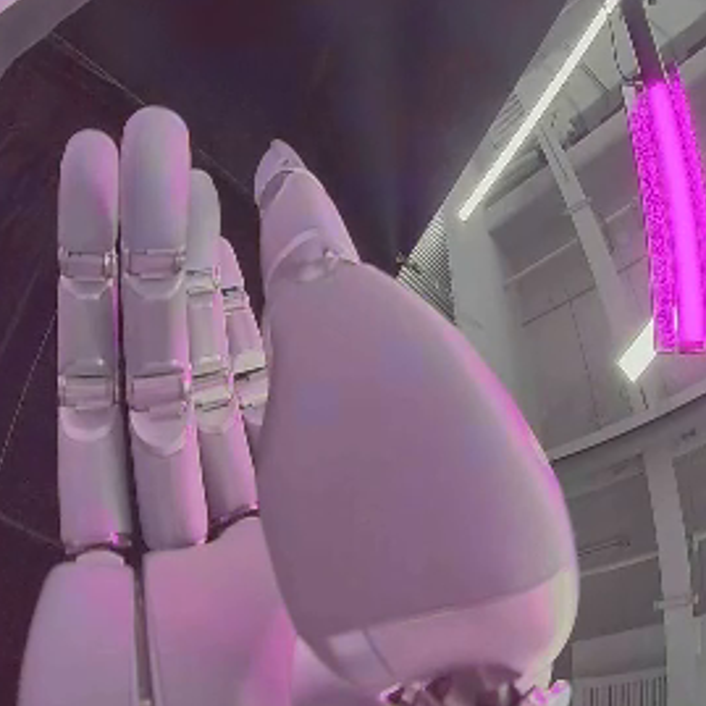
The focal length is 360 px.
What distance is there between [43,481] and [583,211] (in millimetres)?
2994

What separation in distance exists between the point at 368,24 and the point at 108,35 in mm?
733

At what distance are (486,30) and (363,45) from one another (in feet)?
1.581

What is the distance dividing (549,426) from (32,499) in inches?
119.76

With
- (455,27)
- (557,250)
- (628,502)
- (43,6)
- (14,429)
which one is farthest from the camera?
(557,250)

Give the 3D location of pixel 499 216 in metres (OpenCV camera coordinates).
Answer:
(1.430, -1.018, 3.152)

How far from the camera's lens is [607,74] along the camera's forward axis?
244.2cm

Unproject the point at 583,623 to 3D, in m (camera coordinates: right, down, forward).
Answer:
(1.532, 1.470, 1.868)

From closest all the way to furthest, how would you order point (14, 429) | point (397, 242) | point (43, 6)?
point (43, 6) < point (14, 429) < point (397, 242)

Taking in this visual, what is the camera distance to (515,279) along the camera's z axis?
3.088 m

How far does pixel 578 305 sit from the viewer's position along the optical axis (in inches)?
102.55

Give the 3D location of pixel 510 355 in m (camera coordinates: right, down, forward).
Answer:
(1.274, 0.038, 2.736)

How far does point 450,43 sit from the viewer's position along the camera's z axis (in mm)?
972

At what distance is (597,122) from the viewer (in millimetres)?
2654

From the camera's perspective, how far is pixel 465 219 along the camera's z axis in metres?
2.867

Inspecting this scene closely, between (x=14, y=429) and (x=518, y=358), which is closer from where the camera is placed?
(x=14, y=429)

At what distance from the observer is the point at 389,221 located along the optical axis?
1.320 metres

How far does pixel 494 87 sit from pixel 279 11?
833mm

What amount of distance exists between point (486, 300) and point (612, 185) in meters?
1.355

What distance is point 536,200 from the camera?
9.781ft

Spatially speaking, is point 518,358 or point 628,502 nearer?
point 628,502

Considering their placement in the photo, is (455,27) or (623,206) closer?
(455,27)

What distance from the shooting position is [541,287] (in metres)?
2.911
